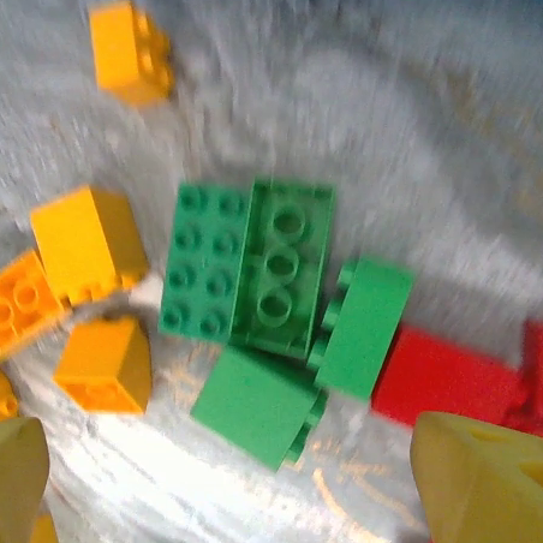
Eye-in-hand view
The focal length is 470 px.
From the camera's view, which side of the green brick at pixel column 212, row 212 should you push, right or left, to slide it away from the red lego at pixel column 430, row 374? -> Right.
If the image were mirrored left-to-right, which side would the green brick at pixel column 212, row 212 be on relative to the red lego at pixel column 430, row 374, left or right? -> Right.
